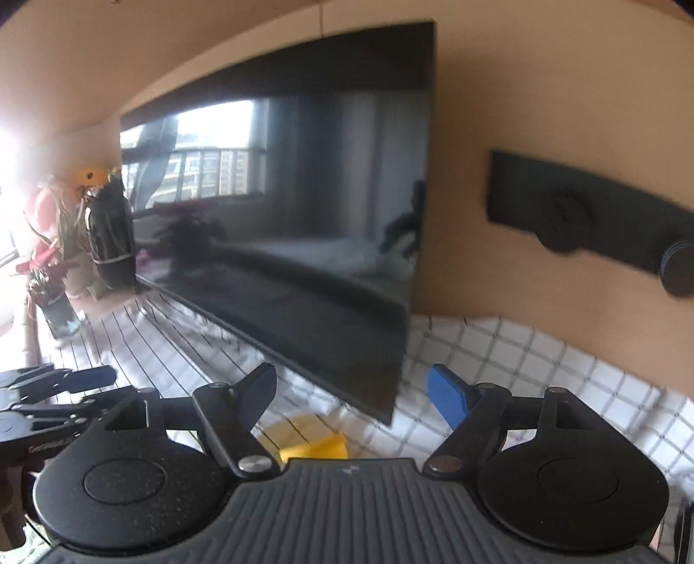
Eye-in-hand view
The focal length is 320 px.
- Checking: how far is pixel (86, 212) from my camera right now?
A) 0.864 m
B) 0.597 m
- B
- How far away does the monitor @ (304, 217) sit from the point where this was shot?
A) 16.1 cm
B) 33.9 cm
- B
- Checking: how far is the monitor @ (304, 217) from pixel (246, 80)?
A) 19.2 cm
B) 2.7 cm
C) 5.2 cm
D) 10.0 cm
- A
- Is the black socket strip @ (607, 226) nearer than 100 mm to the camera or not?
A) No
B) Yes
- A
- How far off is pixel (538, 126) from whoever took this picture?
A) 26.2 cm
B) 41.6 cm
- A
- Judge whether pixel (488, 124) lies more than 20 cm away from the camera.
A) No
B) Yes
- B
